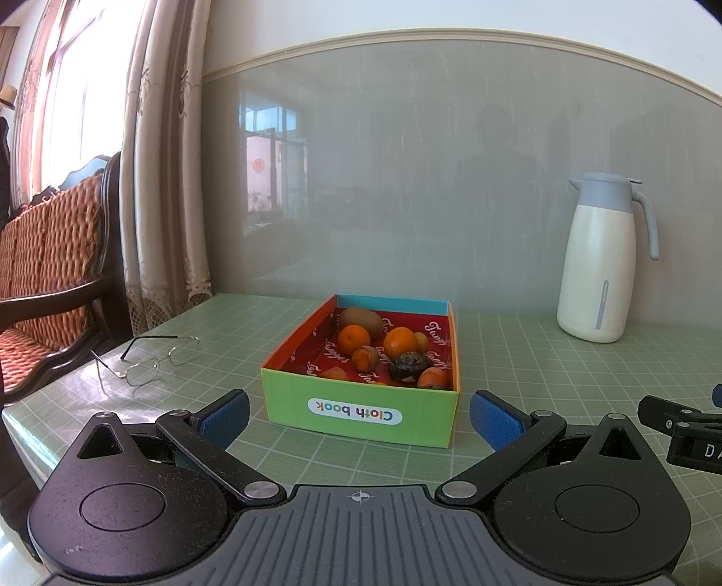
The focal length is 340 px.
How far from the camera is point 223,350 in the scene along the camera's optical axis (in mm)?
440

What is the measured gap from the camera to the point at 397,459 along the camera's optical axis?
0.832 ft

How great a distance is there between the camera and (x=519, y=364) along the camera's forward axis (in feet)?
1.307

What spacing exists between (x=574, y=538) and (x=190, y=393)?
0.372 metres

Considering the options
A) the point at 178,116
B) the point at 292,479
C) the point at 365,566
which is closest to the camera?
the point at 365,566

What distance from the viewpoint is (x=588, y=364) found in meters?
0.382

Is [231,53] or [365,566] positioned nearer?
[365,566]

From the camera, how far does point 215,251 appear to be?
73.9cm

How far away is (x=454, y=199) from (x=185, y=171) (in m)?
0.556

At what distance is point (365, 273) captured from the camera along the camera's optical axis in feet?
2.146

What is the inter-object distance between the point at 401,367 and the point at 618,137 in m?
0.586

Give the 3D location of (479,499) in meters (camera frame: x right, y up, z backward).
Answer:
(0.024, -0.038, -0.058)

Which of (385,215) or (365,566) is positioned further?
(385,215)

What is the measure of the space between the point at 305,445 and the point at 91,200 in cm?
87.6

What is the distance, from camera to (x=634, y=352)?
39.5 centimetres

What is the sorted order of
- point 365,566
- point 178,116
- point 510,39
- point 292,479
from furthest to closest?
point 178,116
point 510,39
point 292,479
point 365,566

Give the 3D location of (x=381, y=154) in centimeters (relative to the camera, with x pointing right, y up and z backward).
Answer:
(3.9, 29.1, -57.6)

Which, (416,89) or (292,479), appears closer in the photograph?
(292,479)

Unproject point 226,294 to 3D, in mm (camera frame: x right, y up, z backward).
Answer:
(-293, 39, -702)

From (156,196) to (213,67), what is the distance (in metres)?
0.360

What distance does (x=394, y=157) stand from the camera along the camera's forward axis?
572mm

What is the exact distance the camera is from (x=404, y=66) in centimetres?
50.9

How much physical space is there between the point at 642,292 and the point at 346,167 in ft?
2.092
